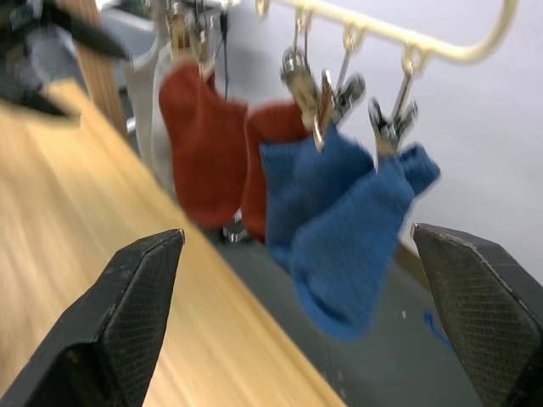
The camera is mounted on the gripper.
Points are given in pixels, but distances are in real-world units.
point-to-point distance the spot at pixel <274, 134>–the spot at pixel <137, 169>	260 mm
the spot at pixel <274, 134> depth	251 mm
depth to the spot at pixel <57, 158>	447 mm
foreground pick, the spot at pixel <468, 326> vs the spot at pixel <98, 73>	the spot at pixel <468, 326>
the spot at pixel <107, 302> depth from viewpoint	63 mm
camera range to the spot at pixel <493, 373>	69 mm
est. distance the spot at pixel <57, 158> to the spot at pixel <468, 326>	512 mm
